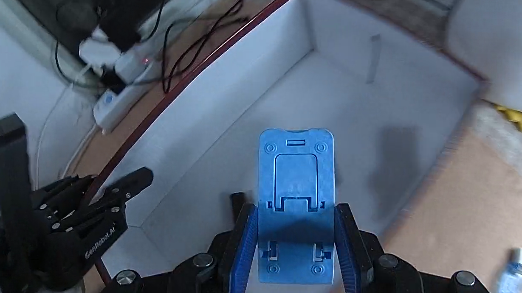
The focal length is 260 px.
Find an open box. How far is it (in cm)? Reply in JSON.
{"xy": [192, 121], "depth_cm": 22.9}
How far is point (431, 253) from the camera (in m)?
0.210
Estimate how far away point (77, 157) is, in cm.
31.7
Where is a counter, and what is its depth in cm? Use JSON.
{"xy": [485, 222], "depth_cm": 20.9}
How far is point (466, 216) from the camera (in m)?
0.216
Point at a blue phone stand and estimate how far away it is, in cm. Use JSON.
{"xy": [296, 188], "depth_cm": 12.0}
